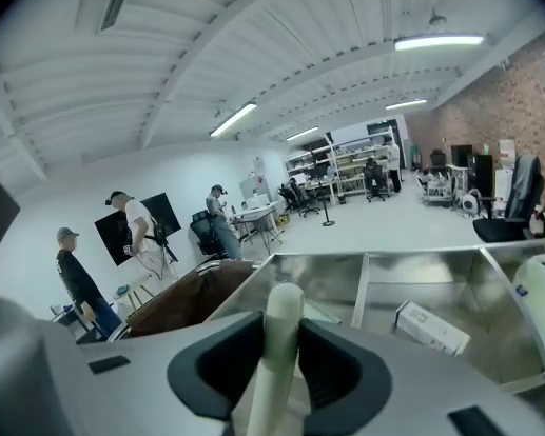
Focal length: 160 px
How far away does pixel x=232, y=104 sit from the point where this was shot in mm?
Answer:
2735 mm.
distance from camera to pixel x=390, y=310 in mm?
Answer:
199 mm or so.
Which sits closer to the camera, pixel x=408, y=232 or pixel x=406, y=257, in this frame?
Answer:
Pixel x=406, y=257.
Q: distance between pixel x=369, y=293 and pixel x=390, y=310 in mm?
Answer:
Around 54 mm.
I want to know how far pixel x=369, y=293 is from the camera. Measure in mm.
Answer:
Estimated at 250 mm.
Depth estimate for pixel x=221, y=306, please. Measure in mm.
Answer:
Pixel x=221, y=306 sits about 241 mm away.
